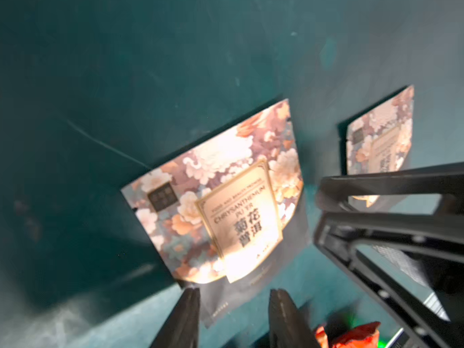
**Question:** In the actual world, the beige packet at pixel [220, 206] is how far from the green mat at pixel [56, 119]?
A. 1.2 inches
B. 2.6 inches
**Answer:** B

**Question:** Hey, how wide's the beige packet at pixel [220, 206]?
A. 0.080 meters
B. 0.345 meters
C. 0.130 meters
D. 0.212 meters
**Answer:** A

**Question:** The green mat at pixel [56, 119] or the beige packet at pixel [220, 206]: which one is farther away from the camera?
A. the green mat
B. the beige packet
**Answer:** B

